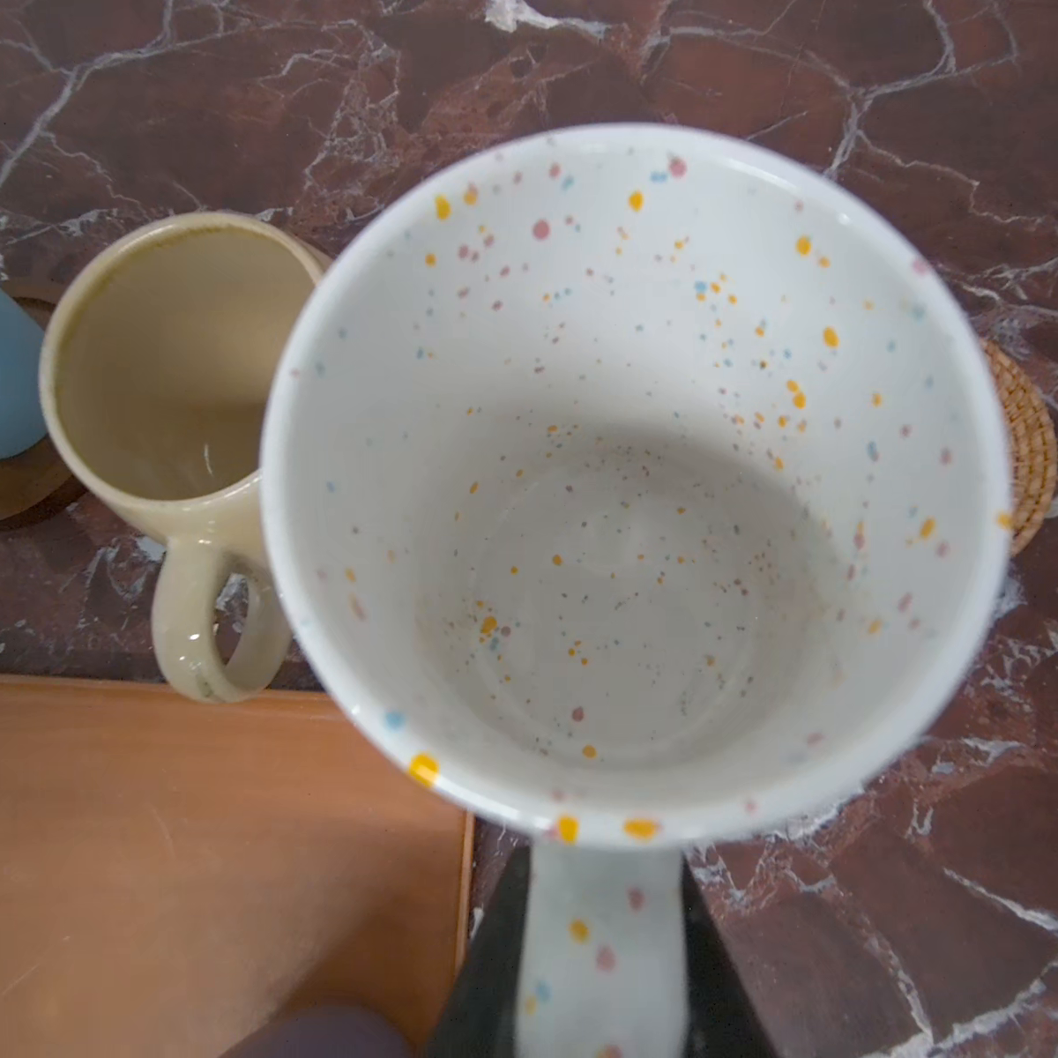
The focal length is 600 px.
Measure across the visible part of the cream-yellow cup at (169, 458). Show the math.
Real size ≈ 11.6 cm
Endpoints: (152, 640), (192, 214)
Size in the image = √((192 - 152)² + (640 - 214)²) = 428 px
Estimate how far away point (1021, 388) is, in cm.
24.4
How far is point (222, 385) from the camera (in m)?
0.217
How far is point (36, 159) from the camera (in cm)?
30.4
